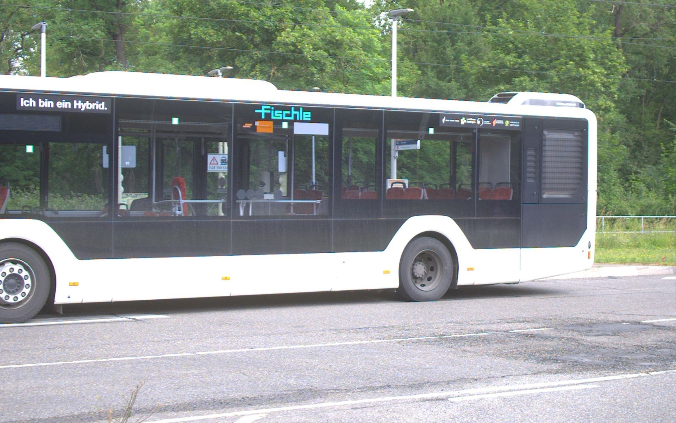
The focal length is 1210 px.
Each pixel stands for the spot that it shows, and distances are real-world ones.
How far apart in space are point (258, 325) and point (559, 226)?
6062mm

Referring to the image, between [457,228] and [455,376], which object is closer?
[455,376]

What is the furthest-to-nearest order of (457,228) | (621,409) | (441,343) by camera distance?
(457,228)
(441,343)
(621,409)

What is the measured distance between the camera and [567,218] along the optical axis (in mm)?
18299

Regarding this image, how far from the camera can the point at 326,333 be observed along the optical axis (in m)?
13.4

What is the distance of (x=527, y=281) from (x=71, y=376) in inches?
370

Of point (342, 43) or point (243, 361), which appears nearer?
point (243, 361)

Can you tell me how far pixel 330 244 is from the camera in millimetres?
16080

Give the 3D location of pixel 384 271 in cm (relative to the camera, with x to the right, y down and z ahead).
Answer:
(67, 88, 1662)

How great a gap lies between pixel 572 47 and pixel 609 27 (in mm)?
9840

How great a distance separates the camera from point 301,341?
12.7 metres

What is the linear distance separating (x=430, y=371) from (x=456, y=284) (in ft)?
22.6

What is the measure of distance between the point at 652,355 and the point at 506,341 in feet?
5.69

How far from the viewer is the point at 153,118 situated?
14.8m

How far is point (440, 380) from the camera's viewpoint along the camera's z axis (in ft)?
33.0

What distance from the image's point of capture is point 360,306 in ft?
54.2

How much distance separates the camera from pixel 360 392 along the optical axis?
30.8 feet

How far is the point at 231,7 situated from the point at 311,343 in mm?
31119

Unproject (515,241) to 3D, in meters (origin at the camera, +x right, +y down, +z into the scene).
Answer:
(2.66, 0.50, 17.89)

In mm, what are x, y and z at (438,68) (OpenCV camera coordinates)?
(5665, -7551, 66448)

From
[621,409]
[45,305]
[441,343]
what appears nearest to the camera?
[621,409]

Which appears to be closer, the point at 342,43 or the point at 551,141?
the point at 551,141

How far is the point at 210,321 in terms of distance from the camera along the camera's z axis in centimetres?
1452
